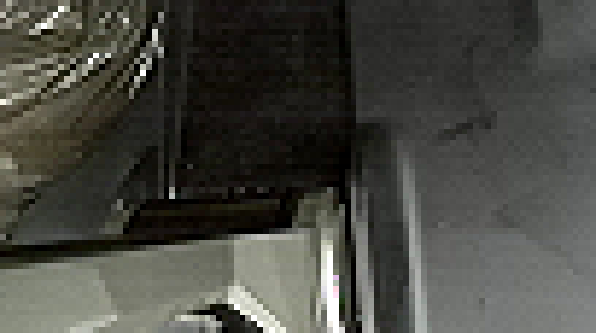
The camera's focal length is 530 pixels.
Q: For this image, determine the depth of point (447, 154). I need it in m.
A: 0.376 m
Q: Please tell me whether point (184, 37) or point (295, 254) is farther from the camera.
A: Point (184, 37)
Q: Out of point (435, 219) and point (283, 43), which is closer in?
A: Point (435, 219)
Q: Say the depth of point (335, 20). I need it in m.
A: 0.426 m
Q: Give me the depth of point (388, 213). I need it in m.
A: 0.375 m
